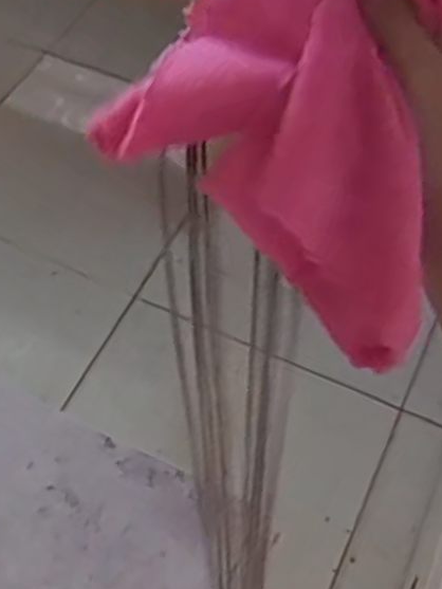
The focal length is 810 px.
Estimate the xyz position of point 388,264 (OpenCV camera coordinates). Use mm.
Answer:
(68, -12, 339)

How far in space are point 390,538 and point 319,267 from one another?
2.437 ft

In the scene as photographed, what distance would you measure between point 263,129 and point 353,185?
43 millimetres

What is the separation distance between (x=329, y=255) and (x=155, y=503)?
257mm

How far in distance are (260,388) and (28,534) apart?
8.71 inches

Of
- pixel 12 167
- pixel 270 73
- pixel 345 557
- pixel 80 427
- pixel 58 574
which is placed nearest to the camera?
pixel 270 73

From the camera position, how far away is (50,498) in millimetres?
517

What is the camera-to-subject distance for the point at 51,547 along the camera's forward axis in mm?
499

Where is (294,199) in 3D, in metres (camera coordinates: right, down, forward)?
(0.030, -0.039, 0.334)

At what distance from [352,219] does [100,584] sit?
290 mm

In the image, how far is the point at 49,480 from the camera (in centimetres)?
52.4

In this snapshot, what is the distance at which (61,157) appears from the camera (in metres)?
1.202

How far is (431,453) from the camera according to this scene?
99.9 centimetres

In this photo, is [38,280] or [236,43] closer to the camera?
[236,43]

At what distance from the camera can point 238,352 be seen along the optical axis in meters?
0.362

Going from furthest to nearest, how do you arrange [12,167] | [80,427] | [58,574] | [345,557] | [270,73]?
[12,167] → [345,557] → [80,427] → [58,574] → [270,73]

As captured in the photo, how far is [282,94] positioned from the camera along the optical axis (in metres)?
0.319

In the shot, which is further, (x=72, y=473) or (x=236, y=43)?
(x=72, y=473)

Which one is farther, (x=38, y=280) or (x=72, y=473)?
(x=38, y=280)

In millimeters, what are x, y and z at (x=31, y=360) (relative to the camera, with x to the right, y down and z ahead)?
(-298, 103, 1261)

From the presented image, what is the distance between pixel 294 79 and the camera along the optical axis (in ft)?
1.038

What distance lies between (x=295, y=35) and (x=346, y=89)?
32 millimetres

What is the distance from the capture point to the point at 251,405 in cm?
36.8
